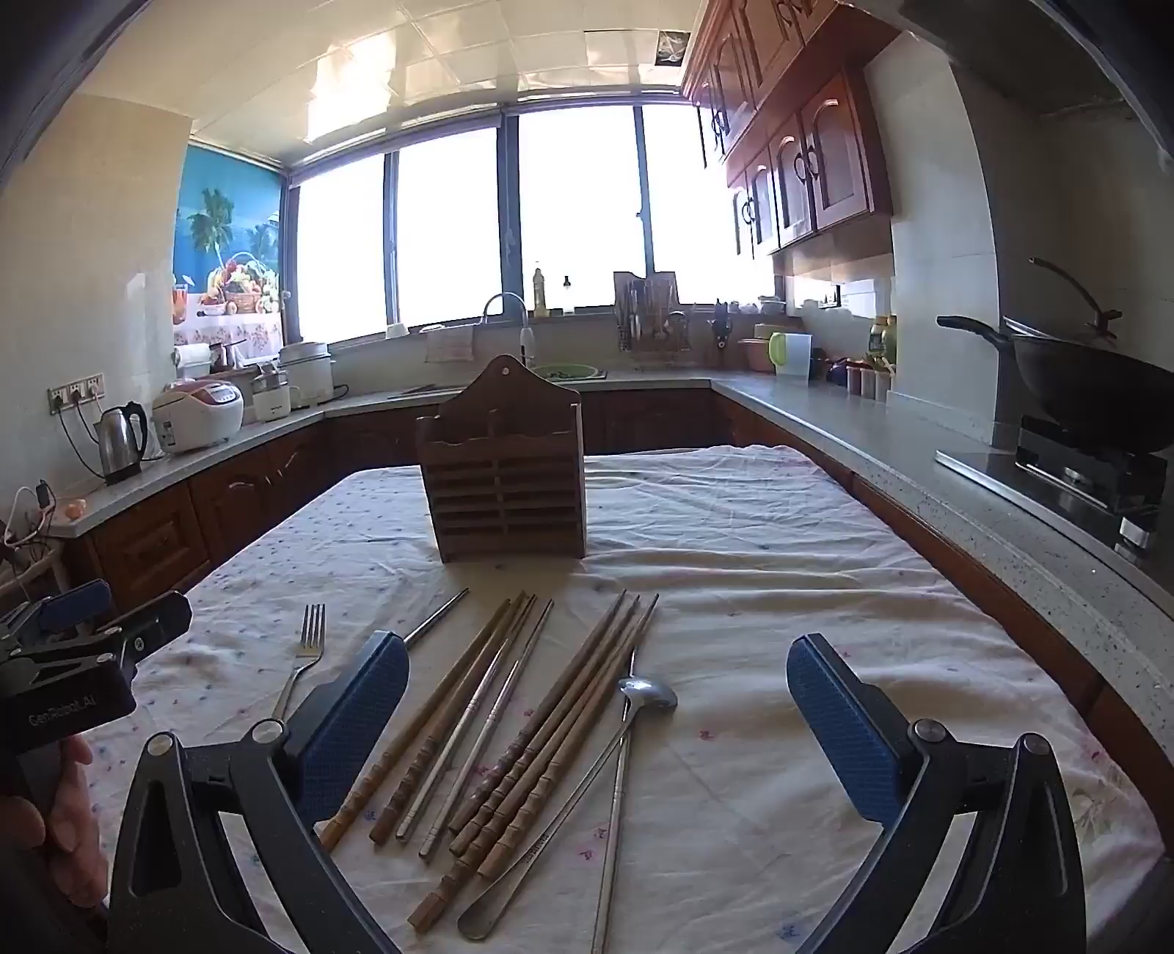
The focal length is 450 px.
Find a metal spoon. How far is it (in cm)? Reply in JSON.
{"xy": [515, 875], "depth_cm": 13.7}
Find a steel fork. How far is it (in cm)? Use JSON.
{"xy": [315, 610], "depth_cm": 32.8}
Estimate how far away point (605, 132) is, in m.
1.68
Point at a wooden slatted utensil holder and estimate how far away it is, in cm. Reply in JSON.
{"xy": [499, 452], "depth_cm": 37.8}
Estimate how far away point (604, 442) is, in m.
1.48
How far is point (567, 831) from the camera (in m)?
0.16
